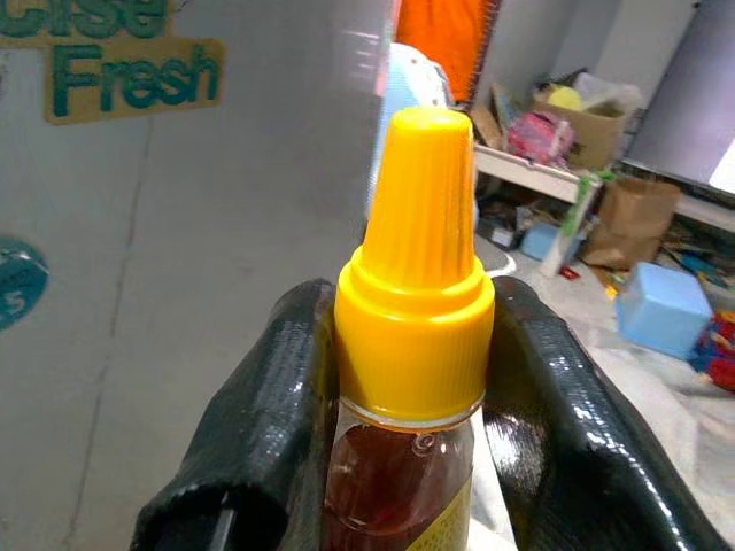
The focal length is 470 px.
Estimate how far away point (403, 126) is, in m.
0.069
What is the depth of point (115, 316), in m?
0.333
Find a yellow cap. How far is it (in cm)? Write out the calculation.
Location: (415, 292)
Endpoints: (414, 108), (414, 425)
Apparent size = 425 - 108 = 317 px
Real size ≈ 5.2 cm
Distance from the camera = focal length · real size / apparent size = 470 · 5.2 / 317 = 7.7 cm
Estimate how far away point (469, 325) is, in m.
0.074
